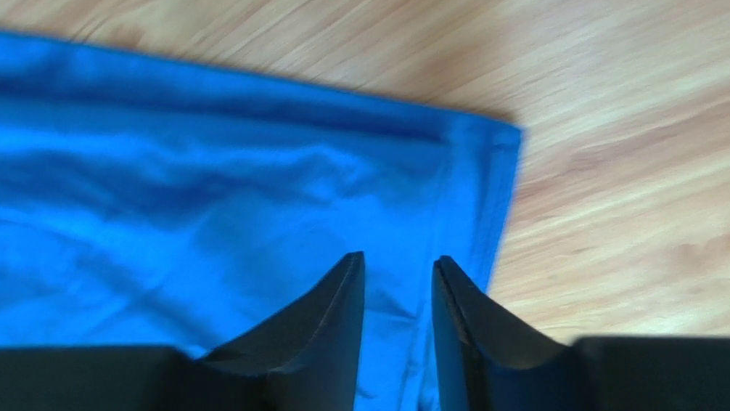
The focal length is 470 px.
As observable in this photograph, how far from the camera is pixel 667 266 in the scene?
174 millimetres

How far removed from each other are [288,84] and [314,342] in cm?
10.4

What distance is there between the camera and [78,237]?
0.215 metres

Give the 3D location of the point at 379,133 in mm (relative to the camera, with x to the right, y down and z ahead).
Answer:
(5, -25, 164)

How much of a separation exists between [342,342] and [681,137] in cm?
13.0

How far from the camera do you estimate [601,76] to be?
14.1 cm

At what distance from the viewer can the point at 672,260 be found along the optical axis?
0.172m

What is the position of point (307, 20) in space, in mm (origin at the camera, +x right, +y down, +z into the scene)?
(-18, -58, 149)

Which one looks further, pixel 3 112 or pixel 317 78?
pixel 3 112

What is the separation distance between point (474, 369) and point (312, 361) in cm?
2.4

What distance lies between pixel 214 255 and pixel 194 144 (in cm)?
5.5

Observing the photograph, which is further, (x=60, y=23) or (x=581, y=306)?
(x=581, y=306)

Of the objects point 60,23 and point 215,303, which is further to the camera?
point 215,303

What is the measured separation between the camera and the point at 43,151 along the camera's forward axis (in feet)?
0.628

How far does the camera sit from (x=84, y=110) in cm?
17.9

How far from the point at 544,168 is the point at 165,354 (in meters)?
0.150

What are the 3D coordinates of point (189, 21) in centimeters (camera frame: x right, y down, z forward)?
(-5.6, -5.9, 15.5)

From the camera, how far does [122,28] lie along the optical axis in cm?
16.1

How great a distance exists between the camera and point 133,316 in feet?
0.785

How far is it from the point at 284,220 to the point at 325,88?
0.195 ft

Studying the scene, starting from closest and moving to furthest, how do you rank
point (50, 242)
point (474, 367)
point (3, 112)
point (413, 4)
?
1. point (474, 367)
2. point (413, 4)
3. point (3, 112)
4. point (50, 242)

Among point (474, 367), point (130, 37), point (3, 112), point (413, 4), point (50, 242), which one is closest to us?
point (474, 367)

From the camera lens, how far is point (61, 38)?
0.546ft
